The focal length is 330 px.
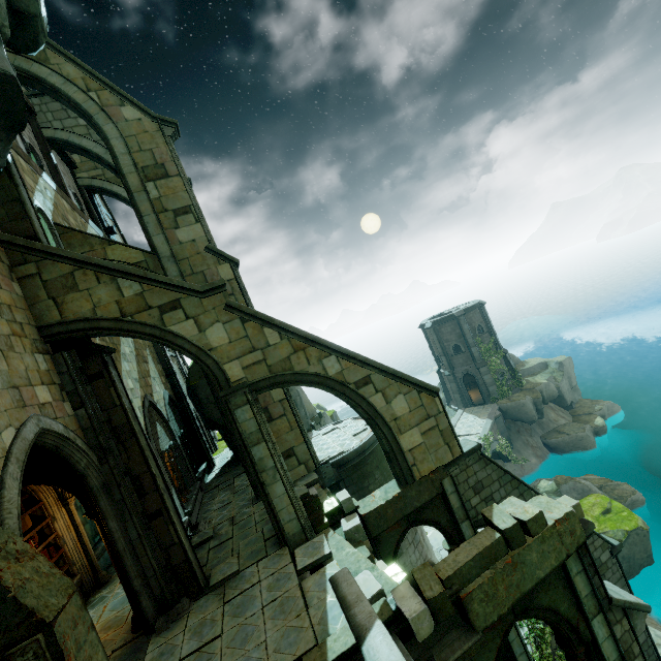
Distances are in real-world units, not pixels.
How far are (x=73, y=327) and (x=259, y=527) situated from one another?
8.15m

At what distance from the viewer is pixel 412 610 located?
5.55m

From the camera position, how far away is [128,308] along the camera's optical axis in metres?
8.69

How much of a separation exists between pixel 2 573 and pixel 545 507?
30.7ft

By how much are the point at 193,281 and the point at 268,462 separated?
311 inches

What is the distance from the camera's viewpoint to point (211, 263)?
531 inches

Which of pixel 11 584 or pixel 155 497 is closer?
pixel 11 584

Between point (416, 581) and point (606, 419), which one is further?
point (606, 419)

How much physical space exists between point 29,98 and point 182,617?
75.0 feet

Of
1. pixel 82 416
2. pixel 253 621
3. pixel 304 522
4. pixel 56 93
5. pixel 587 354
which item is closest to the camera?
pixel 253 621

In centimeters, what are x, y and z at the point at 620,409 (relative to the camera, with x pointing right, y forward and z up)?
(2816, 3212, -768)

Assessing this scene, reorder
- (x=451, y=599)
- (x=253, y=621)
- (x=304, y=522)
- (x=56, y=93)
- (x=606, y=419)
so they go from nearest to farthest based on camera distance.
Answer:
(x=451, y=599) → (x=253, y=621) → (x=304, y=522) → (x=56, y=93) → (x=606, y=419)

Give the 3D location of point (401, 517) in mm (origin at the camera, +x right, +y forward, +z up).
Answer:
(2146, 10023, -5685)

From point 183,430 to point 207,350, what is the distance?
38.5 feet

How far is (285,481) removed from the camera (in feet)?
30.0

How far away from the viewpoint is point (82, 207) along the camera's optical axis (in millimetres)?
19203

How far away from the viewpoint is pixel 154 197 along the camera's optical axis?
13.2 meters

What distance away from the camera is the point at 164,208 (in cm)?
1324

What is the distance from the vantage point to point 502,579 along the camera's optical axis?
243 inches

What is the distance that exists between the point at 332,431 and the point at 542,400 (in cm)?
2553

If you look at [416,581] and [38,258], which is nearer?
[416,581]

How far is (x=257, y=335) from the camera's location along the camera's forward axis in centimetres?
952

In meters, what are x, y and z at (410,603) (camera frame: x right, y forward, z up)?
(1.38, 5.70, -4.71)
